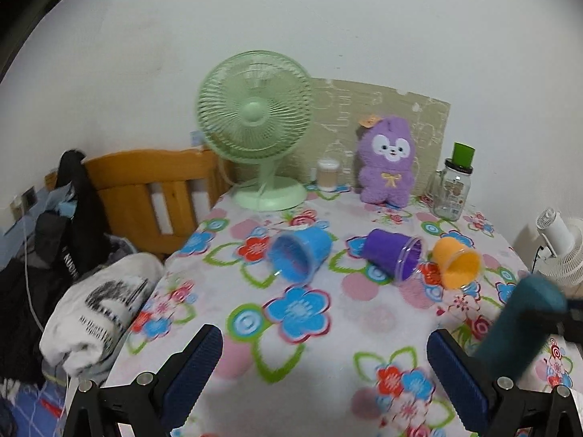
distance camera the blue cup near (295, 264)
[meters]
Looks like 0.36 meters.

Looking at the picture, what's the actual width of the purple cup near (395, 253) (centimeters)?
Around 6 centimeters across.

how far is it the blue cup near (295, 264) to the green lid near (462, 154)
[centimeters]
Around 44 centimeters, point to point.

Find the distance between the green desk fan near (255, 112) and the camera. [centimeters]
Somewhere near 35 centimeters.

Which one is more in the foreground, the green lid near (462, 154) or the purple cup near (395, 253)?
The purple cup is closest.

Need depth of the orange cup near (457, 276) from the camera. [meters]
0.37 meters or so.

